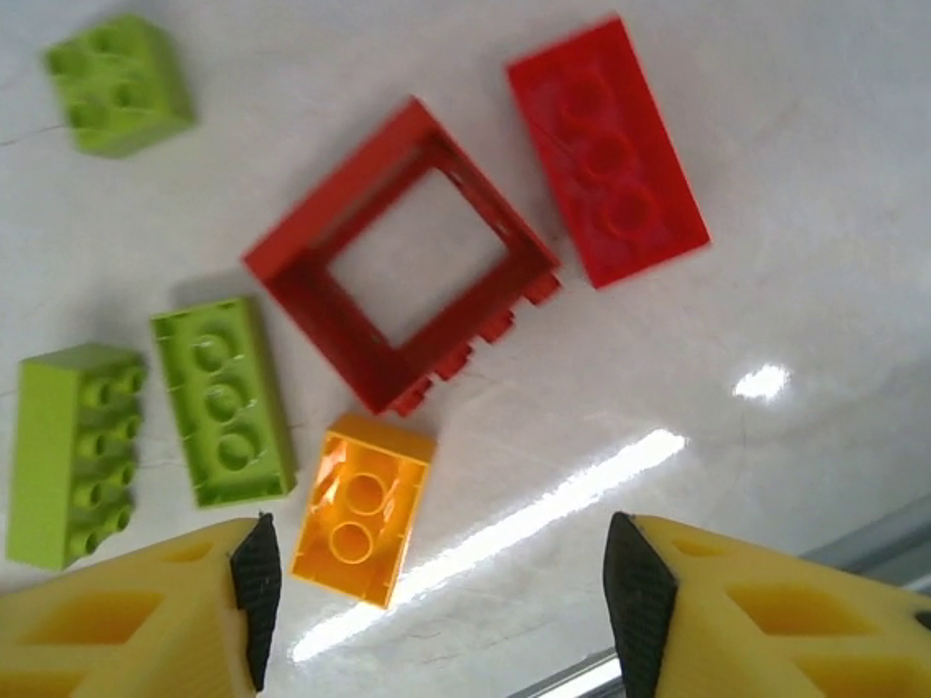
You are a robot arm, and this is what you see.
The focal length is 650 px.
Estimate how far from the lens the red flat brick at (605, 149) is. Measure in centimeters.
16.7 centimeters, roughly.
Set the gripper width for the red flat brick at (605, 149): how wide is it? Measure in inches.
I'd estimate 1.3 inches.
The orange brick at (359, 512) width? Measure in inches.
Approximately 1.2 inches.
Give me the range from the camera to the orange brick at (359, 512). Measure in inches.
Maybe 7.3 inches.
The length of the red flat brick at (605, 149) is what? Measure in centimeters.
My estimate is 6.2 centimeters.
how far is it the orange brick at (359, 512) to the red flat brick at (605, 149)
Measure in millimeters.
Close to 122 millimeters.
